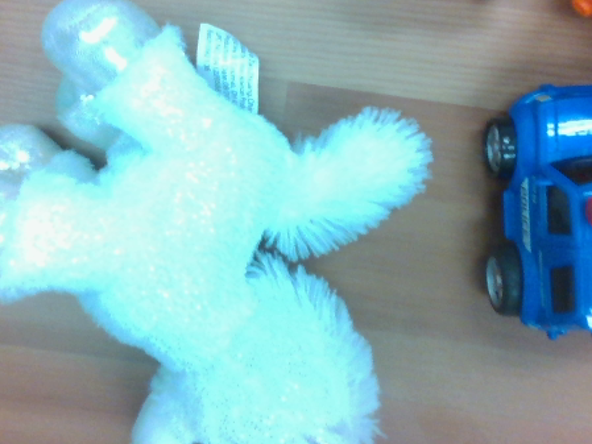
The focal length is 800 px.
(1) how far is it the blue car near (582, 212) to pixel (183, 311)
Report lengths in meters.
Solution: 0.147 m.
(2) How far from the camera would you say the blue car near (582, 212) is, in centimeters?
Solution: 29.7 cm.
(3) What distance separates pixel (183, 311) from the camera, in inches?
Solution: 10.8 in.
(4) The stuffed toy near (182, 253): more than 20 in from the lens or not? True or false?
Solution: False.
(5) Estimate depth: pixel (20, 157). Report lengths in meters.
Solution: 0.297 m.
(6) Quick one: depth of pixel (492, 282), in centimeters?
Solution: 33.8 cm.
